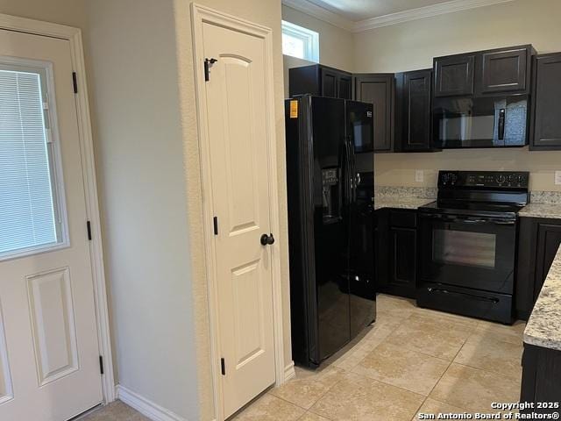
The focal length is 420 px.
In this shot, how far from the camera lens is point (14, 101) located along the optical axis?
6.87ft

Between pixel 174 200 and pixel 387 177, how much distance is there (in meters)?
3.13

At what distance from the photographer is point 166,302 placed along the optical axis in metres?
2.20

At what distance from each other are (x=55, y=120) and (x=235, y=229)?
1.10 metres

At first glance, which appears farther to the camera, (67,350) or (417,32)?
(417,32)

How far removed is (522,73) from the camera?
135 inches

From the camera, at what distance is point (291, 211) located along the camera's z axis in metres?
2.74

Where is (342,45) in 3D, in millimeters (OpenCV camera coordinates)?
(665, -1777, 4547)

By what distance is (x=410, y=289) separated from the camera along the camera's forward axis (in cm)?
402

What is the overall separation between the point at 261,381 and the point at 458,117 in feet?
9.28

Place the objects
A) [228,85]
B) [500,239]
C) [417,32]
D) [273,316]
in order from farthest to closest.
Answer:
1. [417,32]
2. [500,239]
3. [273,316]
4. [228,85]

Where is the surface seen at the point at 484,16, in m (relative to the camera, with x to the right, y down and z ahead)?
(1.88, -1.79, 3.90)

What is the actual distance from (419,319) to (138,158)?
2.68m

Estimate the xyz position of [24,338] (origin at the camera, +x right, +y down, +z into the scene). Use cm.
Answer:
(-132, 66, 218)

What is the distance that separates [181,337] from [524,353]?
154 centimetres

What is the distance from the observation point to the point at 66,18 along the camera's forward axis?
2229mm

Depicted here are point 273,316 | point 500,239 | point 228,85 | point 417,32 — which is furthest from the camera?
point 417,32

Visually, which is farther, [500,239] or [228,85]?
[500,239]

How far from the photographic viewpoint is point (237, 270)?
2.31m

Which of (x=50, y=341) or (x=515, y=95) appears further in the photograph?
(x=515, y=95)

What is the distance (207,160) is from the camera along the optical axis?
6.79 ft

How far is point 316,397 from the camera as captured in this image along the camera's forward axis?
2531 mm

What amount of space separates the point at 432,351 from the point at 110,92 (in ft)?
8.90
